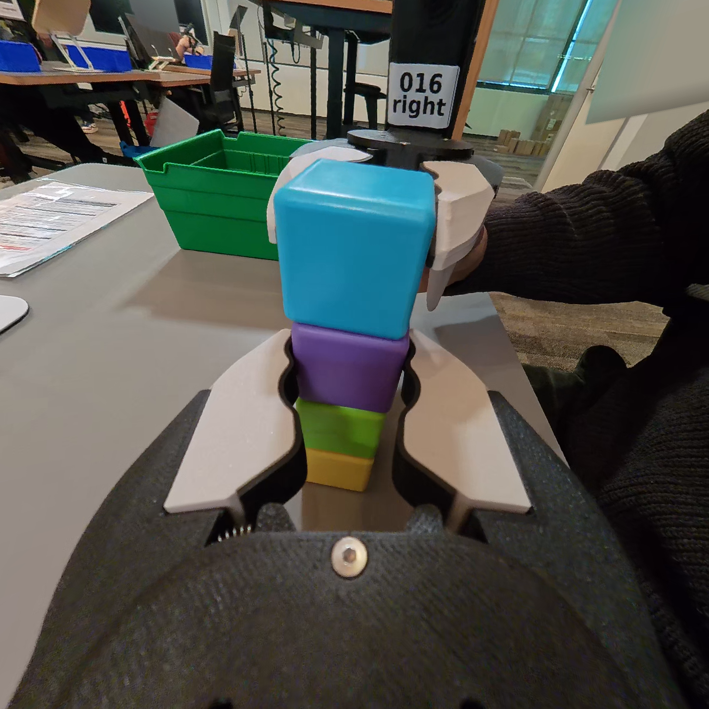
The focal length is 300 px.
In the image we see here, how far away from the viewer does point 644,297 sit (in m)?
0.31

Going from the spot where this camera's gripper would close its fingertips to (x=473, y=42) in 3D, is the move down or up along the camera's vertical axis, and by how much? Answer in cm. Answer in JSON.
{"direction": "up", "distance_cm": 15.4}

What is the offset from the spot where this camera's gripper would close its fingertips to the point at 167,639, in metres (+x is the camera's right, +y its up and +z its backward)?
(-0.025, -0.049, 0.103)

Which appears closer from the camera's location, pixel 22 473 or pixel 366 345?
pixel 366 345

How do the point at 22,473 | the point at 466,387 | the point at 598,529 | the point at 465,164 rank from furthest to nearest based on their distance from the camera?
the point at 22,473
the point at 465,164
the point at 466,387
the point at 598,529

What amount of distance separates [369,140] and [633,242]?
0.27 metres

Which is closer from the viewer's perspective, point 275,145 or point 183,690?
point 183,690

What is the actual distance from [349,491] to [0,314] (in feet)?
1.15

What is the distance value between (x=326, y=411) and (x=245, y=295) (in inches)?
9.63

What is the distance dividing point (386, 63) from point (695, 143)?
6.42 metres

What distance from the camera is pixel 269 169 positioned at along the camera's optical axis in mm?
485

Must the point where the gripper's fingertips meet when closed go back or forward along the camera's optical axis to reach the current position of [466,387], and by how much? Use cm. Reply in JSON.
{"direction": "back", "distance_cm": 5.1}

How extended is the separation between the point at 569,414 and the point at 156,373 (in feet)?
1.31

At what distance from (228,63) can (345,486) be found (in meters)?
3.93

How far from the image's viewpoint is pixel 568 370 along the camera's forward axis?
1.33 metres

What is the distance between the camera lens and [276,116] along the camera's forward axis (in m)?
4.86

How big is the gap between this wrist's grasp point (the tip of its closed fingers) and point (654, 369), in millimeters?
295

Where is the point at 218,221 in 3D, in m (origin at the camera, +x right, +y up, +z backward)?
(-0.162, 0.158, -0.354)

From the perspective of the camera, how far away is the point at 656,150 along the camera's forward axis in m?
2.19

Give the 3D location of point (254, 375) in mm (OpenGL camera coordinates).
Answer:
(-33, -7, -97)

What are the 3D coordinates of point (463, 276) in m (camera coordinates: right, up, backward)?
(0.097, 0.069, -0.264)

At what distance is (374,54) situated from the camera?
474.4 cm

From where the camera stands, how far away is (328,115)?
4.789 ft

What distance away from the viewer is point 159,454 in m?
0.07

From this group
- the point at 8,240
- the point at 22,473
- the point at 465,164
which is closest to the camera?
the point at 465,164

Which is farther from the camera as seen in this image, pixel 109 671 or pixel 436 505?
pixel 436 505

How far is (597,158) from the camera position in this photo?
256.6 cm
